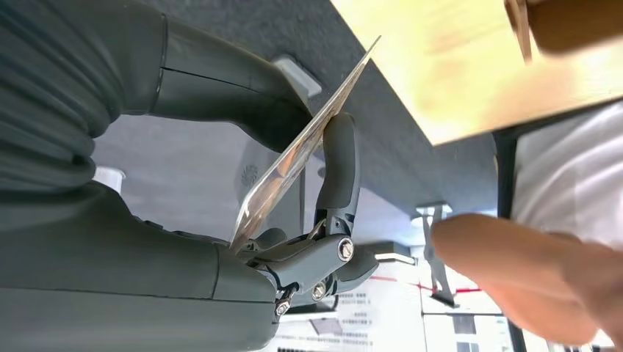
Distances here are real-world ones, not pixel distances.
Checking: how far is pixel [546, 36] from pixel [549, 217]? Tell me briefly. approx 48.2 cm
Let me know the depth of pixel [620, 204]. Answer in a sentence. Pixel [620, 204] sits about 46.8 cm away.
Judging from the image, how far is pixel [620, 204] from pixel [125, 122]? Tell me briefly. Straight line: 227.9 cm.
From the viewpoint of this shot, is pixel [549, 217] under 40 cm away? no
